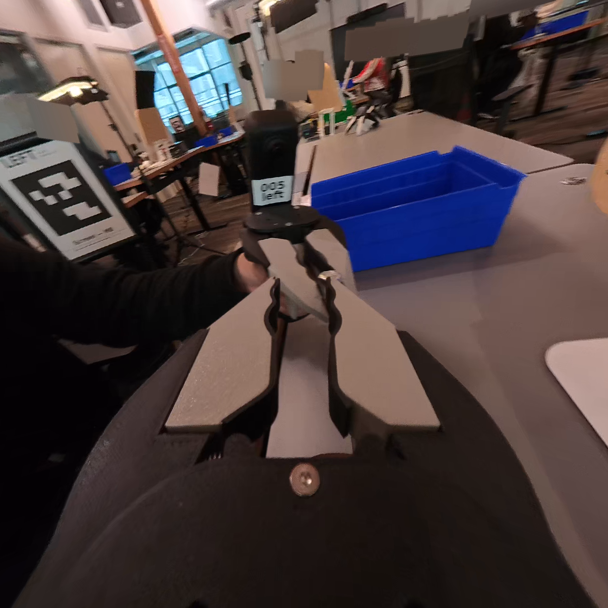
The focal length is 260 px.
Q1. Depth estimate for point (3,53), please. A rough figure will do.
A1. Approximately 305 cm

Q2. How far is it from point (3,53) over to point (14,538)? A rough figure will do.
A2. Approximately 537 cm

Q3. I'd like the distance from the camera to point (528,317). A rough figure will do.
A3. Approximately 28 cm

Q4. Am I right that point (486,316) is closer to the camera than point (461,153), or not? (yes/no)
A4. Yes

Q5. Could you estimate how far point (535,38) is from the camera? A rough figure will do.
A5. Approximately 287 cm

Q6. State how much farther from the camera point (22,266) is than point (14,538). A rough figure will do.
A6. Approximately 6 cm

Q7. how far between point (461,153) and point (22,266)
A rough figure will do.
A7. Approximately 71 cm

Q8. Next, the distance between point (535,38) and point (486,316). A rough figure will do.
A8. Approximately 461 cm

